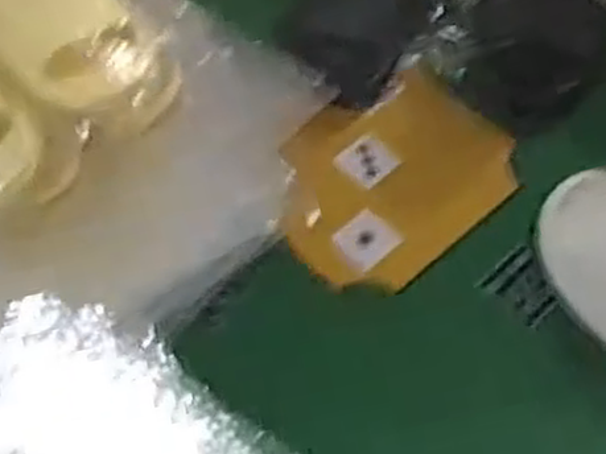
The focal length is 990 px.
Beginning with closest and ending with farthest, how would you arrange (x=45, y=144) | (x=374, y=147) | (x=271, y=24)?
(x=45, y=144) < (x=374, y=147) < (x=271, y=24)

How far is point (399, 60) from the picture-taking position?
2.956 feet

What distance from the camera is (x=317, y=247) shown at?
0.775m

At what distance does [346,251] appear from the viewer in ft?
2.546

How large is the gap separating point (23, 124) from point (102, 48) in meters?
0.082

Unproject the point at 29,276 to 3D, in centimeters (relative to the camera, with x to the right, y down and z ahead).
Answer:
(-20.3, 3.6, 75.9)

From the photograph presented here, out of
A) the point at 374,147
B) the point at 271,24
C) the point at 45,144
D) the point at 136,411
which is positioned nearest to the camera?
the point at 136,411

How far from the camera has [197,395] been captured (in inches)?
27.20

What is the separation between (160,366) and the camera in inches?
27.58

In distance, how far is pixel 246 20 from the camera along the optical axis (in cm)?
95.5

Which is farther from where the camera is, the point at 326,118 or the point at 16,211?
the point at 326,118

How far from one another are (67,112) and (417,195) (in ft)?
0.949

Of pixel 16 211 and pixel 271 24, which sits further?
pixel 271 24

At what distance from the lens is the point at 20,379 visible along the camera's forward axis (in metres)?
0.691

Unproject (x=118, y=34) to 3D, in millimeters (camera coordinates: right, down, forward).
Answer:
(-142, -148, 763)

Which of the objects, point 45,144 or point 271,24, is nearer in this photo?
point 45,144

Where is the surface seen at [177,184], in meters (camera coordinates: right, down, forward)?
(-0.102, -0.036, 0.820)

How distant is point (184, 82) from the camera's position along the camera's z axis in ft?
2.742

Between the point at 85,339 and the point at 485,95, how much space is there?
1.303 feet

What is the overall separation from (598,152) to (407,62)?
0.192m

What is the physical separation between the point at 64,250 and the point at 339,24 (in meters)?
0.357

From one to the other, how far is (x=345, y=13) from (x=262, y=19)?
0.267ft

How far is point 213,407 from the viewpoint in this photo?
0.688 m
